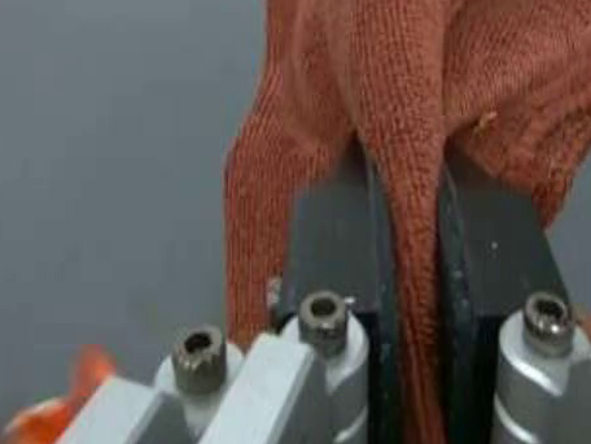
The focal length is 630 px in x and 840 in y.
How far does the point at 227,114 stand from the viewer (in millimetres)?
330

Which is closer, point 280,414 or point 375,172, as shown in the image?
point 280,414

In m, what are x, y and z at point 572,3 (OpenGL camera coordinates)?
(0.063, 0.037, -0.137)

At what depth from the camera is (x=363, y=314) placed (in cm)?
9.0

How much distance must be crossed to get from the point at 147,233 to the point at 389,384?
20.9cm

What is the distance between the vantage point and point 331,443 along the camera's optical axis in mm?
86

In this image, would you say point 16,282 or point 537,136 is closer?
point 537,136

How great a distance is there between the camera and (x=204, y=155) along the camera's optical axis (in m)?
0.313

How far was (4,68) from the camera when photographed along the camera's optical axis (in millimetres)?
364

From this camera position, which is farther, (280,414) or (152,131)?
(152,131)

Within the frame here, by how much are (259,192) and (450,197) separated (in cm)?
5.7

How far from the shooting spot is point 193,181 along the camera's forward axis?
0.303 metres

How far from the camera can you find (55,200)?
0.301 meters

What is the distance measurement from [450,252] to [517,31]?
0.055 metres

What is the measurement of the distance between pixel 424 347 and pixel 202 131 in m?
0.234

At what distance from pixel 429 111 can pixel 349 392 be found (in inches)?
1.80

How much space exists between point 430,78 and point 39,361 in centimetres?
19.2

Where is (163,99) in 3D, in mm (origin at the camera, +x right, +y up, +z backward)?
(-69, 49, -341)

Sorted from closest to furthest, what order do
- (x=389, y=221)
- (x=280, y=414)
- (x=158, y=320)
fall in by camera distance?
(x=280, y=414) → (x=389, y=221) → (x=158, y=320)

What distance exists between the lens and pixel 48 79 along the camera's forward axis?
1.165 ft

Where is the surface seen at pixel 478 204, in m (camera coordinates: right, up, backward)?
(0.031, 0.002, -0.105)

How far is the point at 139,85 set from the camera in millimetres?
349

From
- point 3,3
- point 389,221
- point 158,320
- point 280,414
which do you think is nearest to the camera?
point 280,414
